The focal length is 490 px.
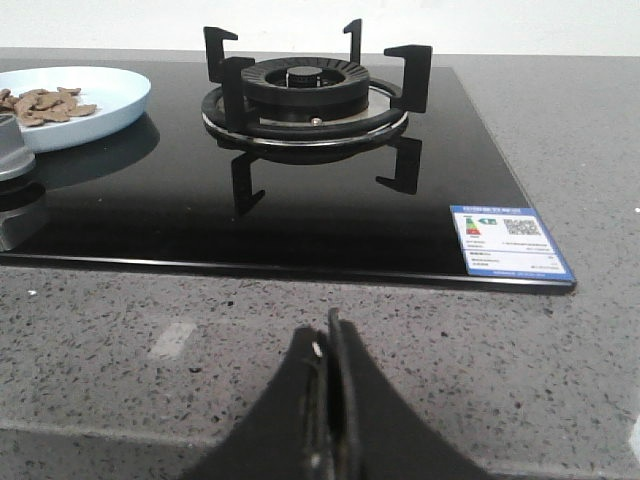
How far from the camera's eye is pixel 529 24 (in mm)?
643

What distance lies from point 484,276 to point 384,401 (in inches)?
6.25

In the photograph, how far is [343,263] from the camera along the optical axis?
0.235 metres

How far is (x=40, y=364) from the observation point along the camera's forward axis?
18.8 centimetres

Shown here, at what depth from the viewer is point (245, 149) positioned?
0.359m

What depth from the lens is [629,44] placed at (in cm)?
64.6

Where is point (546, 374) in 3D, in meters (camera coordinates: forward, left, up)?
(0.184, -0.085, -0.054)

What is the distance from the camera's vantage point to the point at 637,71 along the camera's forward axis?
58.4 cm

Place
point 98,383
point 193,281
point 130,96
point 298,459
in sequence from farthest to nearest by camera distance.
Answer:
point 130,96 → point 193,281 → point 98,383 → point 298,459

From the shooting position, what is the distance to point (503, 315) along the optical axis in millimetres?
212

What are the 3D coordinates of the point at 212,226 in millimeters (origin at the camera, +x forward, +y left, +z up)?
(265, 56, 1)

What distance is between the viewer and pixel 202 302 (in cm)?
21.9

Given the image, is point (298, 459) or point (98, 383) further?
point (98, 383)

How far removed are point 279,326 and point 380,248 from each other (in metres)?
0.069

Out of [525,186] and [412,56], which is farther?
[412,56]

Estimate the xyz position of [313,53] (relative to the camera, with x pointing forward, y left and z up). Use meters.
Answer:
(0.680, 0.005, 0.241)

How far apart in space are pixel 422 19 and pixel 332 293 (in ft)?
1.772

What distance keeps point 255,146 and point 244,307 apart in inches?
6.88

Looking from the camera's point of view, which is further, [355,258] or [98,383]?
[355,258]

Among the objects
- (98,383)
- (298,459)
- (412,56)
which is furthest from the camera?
(412,56)

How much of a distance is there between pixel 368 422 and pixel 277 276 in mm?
161

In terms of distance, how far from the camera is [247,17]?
66.8cm

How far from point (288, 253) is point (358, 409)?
167mm
